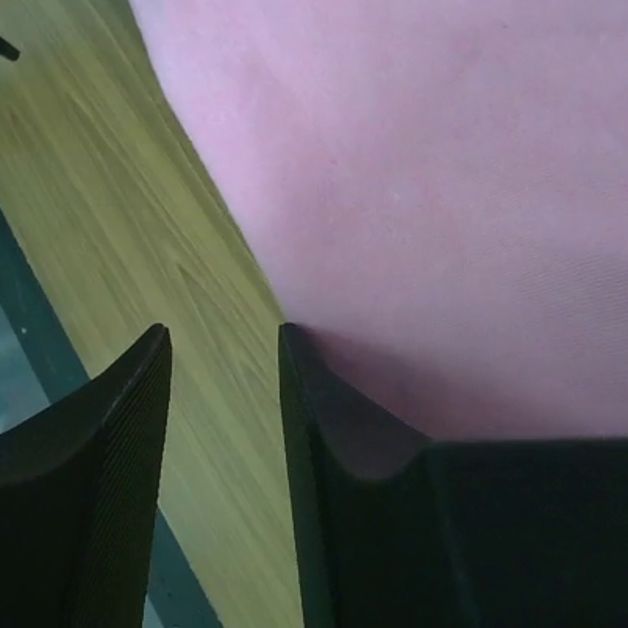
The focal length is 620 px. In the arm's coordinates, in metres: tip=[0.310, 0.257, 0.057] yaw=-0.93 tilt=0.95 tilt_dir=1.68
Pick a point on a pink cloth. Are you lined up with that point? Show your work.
Pink cloth: pixel (455, 92)
Spot straight below the gripper: (293, 306)
Error right in the picture ≈ 0.038 m
Error up in the picture ≈ 0.060 m
Picture right, in the arm's axes = (cos(yaw), sin(yaw)) = (cos(-0.93), sin(-0.93)) = (0.598, -0.802)
Picture up, in the arm's axes = (-sin(yaw), cos(yaw)) = (0.802, 0.598)
Move = error right × picture right + error up × picture up = 0.038 × (0.598, -0.802) + 0.060 × (0.802, 0.598) = (0.071, 0.005) m
New position = tip + move = (0.310, 0.257) + (0.071, 0.005) = (0.381, 0.262) m
Distance to move = √(0.071² + 0.005²) = 0.071 m
Lined up (within 0.02 m)? 0.071 ≥ 0.02, so no
